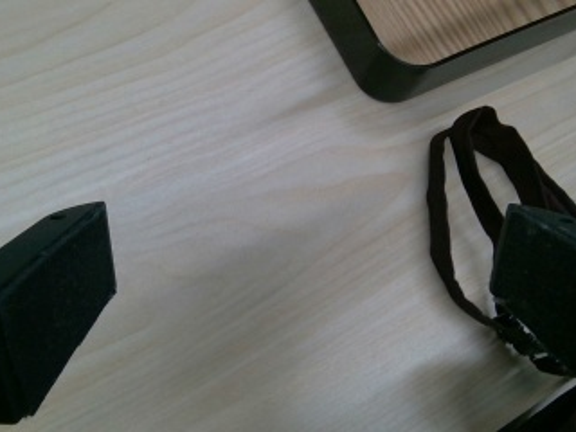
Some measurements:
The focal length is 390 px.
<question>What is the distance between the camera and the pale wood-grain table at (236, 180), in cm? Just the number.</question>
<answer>17.1</answer>
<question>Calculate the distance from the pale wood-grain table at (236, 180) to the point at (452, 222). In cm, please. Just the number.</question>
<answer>10.0</answer>
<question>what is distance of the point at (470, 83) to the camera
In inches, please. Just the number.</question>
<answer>7.9</answer>
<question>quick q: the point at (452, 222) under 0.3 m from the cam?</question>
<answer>yes</answer>
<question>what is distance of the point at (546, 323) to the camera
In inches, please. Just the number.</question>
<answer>3.2</answer>
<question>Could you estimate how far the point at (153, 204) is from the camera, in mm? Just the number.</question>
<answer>164</answer>
